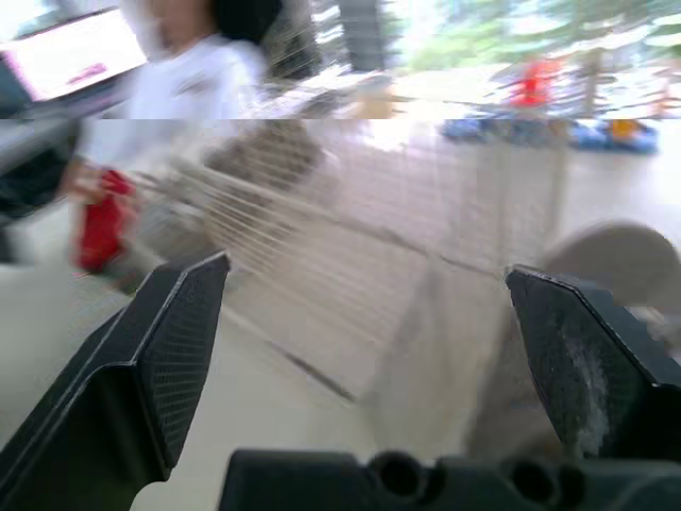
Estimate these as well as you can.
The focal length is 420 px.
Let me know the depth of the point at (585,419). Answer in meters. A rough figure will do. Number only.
0.07

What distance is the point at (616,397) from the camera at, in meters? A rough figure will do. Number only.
0.06

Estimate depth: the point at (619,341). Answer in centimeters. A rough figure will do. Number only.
6

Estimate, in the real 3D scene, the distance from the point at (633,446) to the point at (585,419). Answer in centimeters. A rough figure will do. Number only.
1

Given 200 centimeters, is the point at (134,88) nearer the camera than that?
yes

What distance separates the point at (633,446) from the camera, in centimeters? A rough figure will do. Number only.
6

